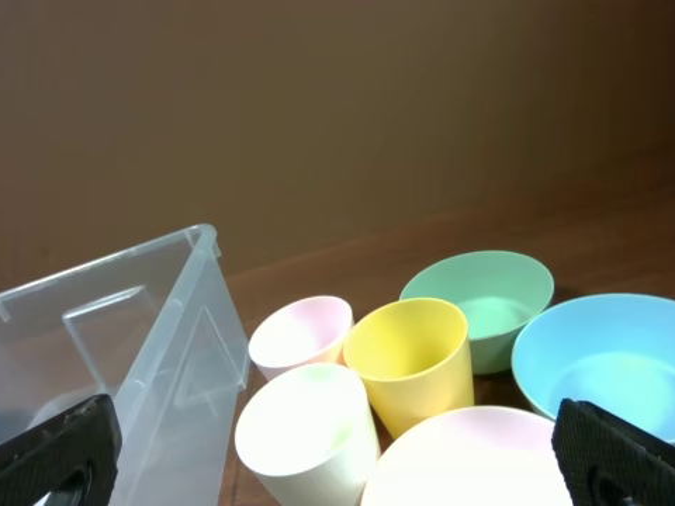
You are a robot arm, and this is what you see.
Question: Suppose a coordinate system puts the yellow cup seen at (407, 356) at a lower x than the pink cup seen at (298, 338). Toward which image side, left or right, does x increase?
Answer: left

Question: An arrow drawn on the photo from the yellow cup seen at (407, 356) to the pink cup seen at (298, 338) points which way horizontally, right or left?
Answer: left

